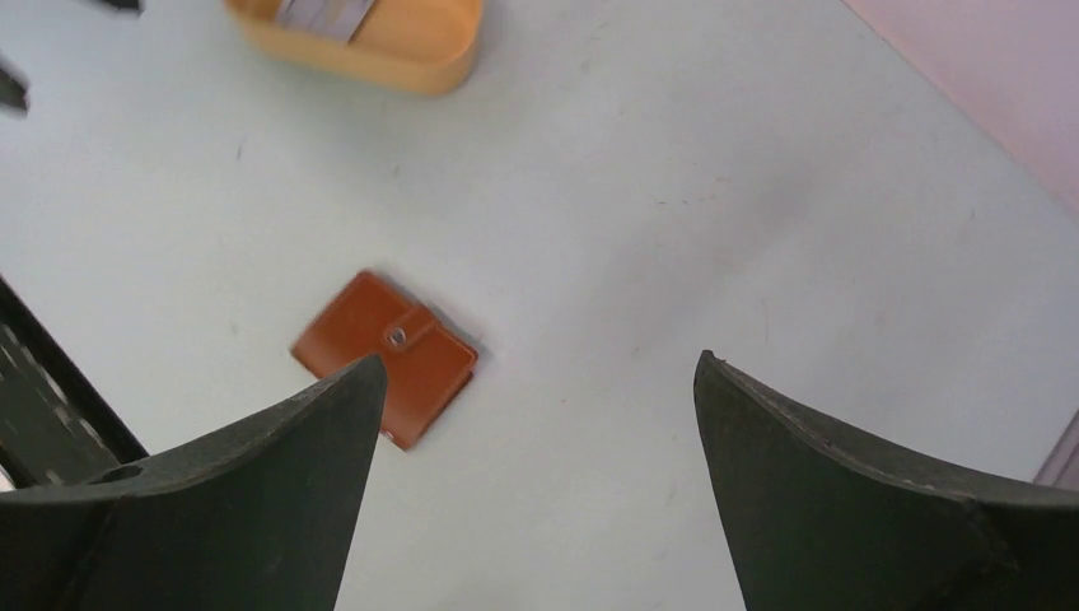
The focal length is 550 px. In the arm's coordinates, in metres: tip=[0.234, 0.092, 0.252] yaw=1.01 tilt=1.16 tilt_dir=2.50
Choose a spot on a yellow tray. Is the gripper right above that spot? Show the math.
Yellow tray: pixel (410, 51)
Where the gripper would land: (481, 418)
Offset right in the image ≈ -0.065 m
Offset up in the image ≈ 0.292 m
Image right, in the arm's axes = (cos(yaw), sin(yaw)) = (cos(1.01), sin(1.01)) = (0.532, 0.847)
Image up, in the arm's axes = (-sin(yaw), cos(yaw)) = (-0.847, 0.532)
Move = offset right * image right + offset up * image up = -0.065 * (0.532, 0.847) + 0.292 * (-0.847, 0.532) = (-0.282, 0.100) m
Target = tip + move = (0.234, 0.092) + (-0.282, 0.100) = (-0.048, 0.192) m
Length of the move = sqrt((-0.282)^2 + 0.100^2) = 0.299 m
Lined up (within 0.02 m)? 0.299 >= 0.02, so no
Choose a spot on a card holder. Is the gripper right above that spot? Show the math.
Card holder: pixel (372, 321)
Where the gripper would land: (481, 418)
Offset right in the image ≈ -0.076 m
Offset up in the image ≈ 0.063 m
Image right, in the arm's axes = (cos(yaw), sin(yaw)) = (cos(1.01), sin(1.01)) = (0.532, 0.847)
Image up, in the arm's axes = (-sin(yaw), cos(yaw)) = (-0.847, 0.532)
Move = offset right * image right + offset up * image up = -0.076 * (0.532, 0.847) + 0.063 * (-0.847, 0.532) = (-0.094, -0.031) m
Target = tip + move = (0.234, 0.092) + (-0.094, -0.031) = (0.140, 0.061) m
Length of the move = sqrt((-0.094)^2 + (-0.031)^2) = 0.099 m
Lined up (within 0.02 m)? 0.099 >= 0.02, so no
